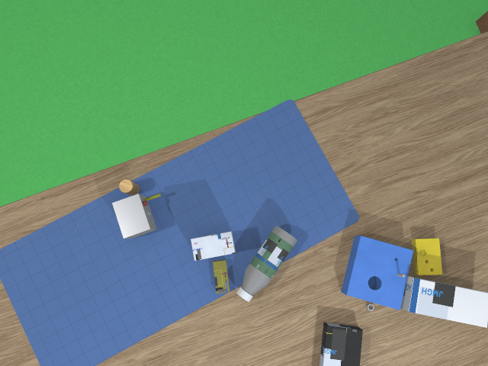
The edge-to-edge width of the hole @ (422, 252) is 1.3 centimeters.
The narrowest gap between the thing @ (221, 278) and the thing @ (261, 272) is 1.4 centimeters.
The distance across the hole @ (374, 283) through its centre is 2.6 centimeters.
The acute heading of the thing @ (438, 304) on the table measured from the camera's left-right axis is 11 degrees.
